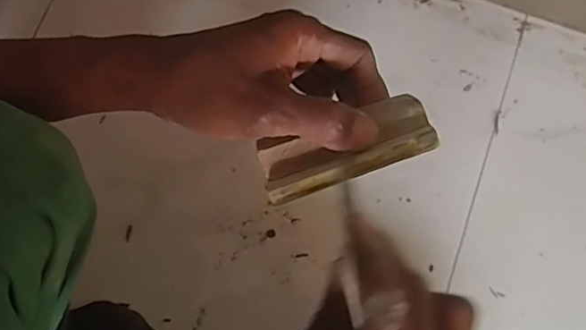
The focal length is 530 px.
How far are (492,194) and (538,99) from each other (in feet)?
0.471

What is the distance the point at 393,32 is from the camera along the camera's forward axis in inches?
28.17

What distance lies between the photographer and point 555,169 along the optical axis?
0.690m

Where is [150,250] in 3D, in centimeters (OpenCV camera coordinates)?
(-16.9, 10.1, 61.6)

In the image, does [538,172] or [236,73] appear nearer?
[236,73]

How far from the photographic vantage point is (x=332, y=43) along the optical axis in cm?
32.0

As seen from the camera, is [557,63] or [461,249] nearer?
[461,249]

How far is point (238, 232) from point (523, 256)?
345 millimetres

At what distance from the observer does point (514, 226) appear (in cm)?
66.7

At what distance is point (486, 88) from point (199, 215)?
0.398 m

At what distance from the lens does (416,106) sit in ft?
1.039

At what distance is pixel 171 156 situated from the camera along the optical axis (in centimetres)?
63.8

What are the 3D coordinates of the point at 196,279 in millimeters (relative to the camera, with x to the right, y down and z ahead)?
(-113, 134, 616)

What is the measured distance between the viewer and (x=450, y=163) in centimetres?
67.8

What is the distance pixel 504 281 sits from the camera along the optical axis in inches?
25.59

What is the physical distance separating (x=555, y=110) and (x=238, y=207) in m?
0.424

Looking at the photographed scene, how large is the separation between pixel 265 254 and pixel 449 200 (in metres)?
0.235

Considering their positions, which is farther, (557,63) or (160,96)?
(557,63)

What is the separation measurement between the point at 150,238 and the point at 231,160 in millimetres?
135

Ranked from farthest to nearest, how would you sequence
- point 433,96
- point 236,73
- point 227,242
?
point 433,96, point 227,242, point 236,73

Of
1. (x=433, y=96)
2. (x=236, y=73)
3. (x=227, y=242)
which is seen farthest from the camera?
(x=433, y=96)

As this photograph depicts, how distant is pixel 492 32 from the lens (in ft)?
2.383

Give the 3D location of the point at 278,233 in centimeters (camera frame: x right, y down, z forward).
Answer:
(-1.8, 8.2, 63.3)
